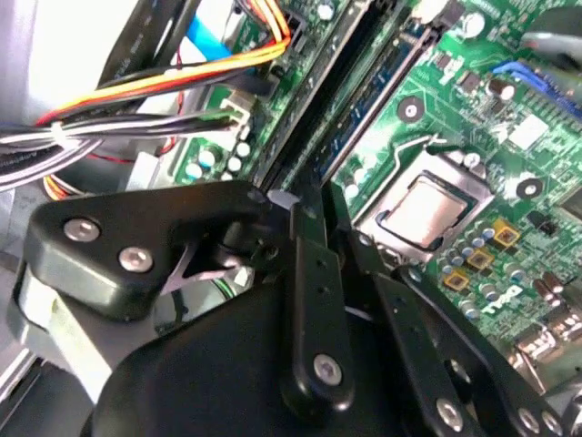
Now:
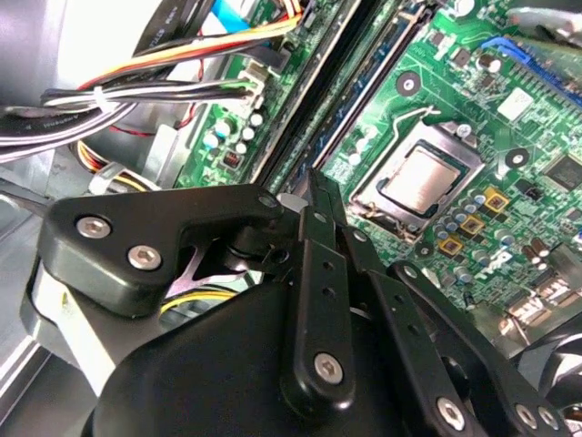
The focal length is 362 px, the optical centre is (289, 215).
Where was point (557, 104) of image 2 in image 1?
[575, 132]
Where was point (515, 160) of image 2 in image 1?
[527, 191]
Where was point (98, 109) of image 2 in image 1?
[59, 147]
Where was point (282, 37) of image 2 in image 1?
[270, 62]
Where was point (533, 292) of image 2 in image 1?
[544, 327]
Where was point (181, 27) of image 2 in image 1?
[151, 56]
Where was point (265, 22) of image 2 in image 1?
[251, 44]
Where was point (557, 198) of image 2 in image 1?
[573, 231]
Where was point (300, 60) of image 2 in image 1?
[291, 84]
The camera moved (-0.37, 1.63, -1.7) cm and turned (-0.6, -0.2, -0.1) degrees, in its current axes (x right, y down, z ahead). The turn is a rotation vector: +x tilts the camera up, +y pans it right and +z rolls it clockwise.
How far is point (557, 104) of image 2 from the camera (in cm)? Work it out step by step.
Same point in image 1: (575, 132)
Lens distortion: small
Corrected for the turn = (575, 132) rotated by (0.6, 0.2, 0.1) degrees = (578, 128)
Parallax in y = 128 - 104 = 24 px
Pixels from centre = 128 - 215 = -87 px
Depth = (focal length * move down - pixels from centre * move ahead) / parallax = (362 * 1.63 - (-87) * (-1.7)) / 24 = (590.06 - 147.9) / 24 = 442.16 / 24 = 18.4 cm
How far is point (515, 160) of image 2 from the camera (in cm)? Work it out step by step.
Same point in image 1: (527, 191)
Lens distortion: small
Corrected for the turn = (527, 191) rotated by (0.6, 0.2, 0.1) degrees = (529, 188)
Parallax in y = 188 - 160 = 28 px
Pixels from centre = 188 - 215 = -27 px
Depth = (focal length * move down - pixels from centre * move ahead) / parallax = (362 * 1.63 - (-27) * (-1.7)) / 28 = (590.06 - 45.9) / 28 = 544.16 / 28 = 19.4 cm
